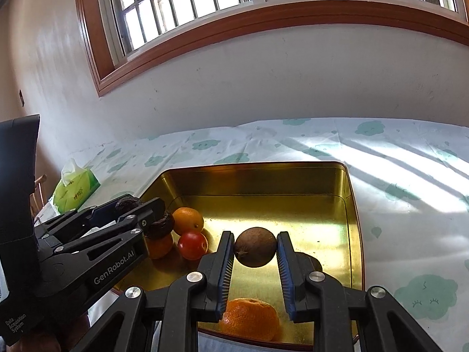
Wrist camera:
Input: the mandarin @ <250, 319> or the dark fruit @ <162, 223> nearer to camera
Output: the mandarin
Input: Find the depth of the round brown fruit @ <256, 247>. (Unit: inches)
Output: 4.3 in
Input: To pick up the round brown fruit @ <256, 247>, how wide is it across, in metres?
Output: 0.024 m
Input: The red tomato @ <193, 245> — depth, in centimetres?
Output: 18.9 cm
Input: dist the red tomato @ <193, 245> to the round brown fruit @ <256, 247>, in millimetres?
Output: 103 mm
